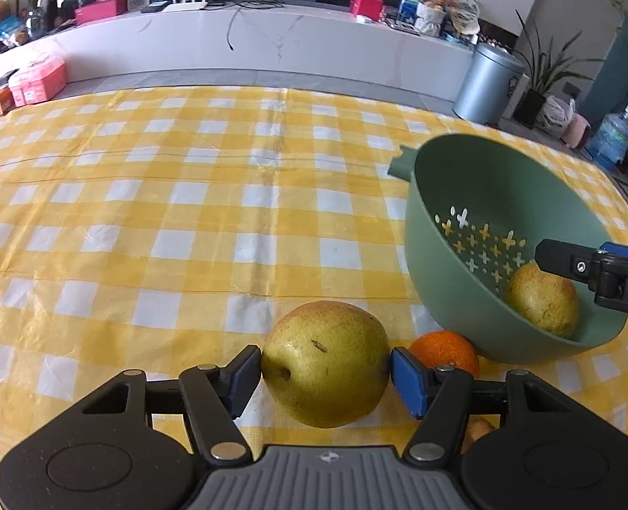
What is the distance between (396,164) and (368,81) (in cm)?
152.1

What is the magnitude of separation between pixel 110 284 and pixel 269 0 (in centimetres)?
174.3

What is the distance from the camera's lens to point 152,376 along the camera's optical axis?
0.172m

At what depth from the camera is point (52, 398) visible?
0.481ft

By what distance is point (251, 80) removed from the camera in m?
1.331

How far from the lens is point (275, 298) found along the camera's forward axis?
8.56 inches

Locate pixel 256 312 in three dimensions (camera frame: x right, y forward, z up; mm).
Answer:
(-36, 209, -36)

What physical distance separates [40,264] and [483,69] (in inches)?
64.64

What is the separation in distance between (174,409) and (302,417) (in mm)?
60

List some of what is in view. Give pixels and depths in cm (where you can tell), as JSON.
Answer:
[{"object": "green colander", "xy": [422, 241], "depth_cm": 18.1}, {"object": "yellow-green pear", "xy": [326, 361], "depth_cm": 12.6}, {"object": "small brownish fruit", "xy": [477, 429]}, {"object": "yellow checked tablecloth", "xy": [146, 223], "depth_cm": 24.1}, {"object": "orange", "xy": [445, 351], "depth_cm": 17.0}]

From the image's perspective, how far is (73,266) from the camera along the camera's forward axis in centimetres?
20.6

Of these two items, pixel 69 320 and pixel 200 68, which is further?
pixel 200 68

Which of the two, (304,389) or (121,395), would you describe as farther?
(304,389)

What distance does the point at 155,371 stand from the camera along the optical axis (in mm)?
174

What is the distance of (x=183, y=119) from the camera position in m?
0.341

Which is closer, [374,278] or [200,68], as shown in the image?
[374,278]

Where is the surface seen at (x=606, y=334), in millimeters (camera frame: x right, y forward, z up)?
(185, 150, -48)

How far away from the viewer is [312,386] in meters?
0.124
